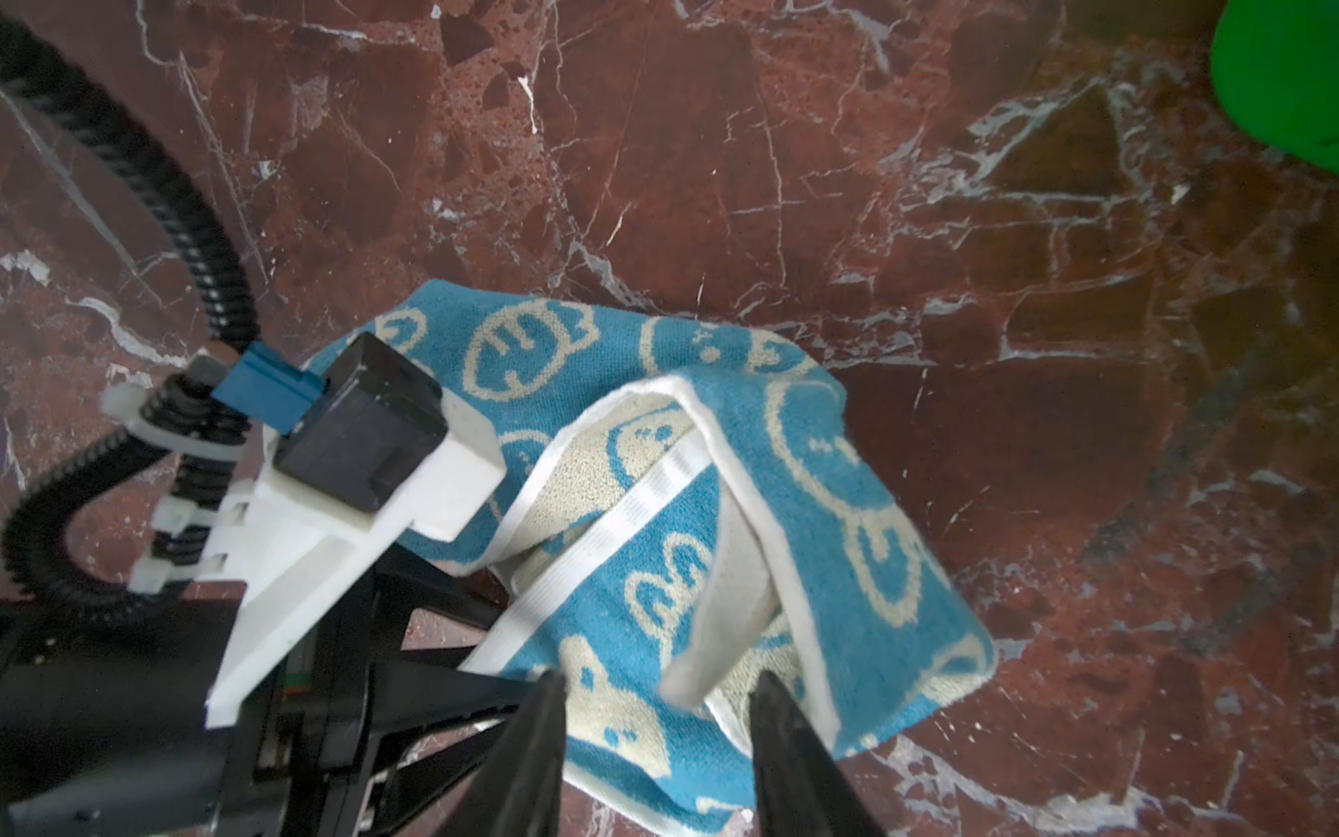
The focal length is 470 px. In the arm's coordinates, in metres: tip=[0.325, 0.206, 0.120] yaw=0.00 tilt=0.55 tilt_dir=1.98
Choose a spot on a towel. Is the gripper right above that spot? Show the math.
Towel: at (699, 545)
Where the gripper would land: (700, 572)
Gap right in the image ≈ 0.000 m
Gap up in the image ≈ 0.010 m
Image right, in the arm's axes = (cos(yaw), sin(yaw)) = (cos(0.00), sin(0.00)) = (1.000, 0.000)
Image up, in the arm's axes = (-sin(yaw), cos(yaw)) = (0.000, 1.000)
Move = gap right * image right + gap up * image up = 0.000 * (1.000, 0.000) + 0.010 * (0.000, 1.000) = (0.000, 0.010) m
Target = tip + move = (0.325, 0.206) + (0.000, 0.010) = (0.325, 0.216) m
Distance to move = sqrt(0.000^2 + 0.010^2) = 0.010 m
Lined up (within 0.02 m)? 0.010 < 0.02, so yes
